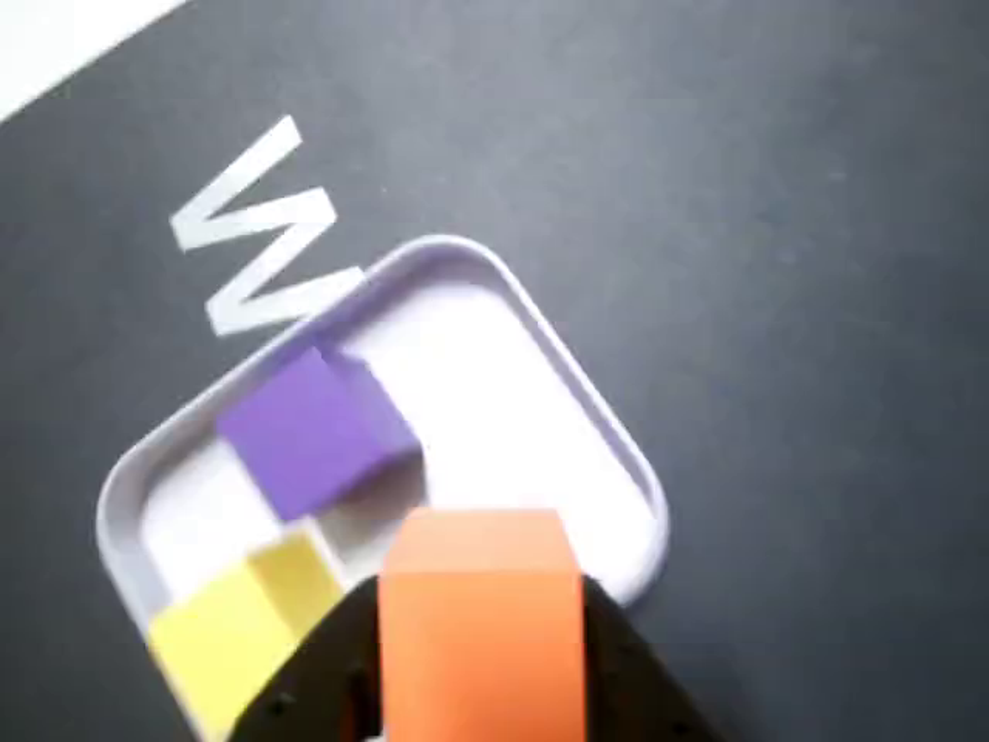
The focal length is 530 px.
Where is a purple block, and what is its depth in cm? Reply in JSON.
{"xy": [320, 425], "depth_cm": 11.7}
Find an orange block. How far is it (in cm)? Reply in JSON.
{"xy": [479, 586], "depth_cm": 8.1}
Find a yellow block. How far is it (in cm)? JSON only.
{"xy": [221, 642], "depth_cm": 11.6}
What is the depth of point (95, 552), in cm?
14.7
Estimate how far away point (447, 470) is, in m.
0.141
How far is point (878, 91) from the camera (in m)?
0.135
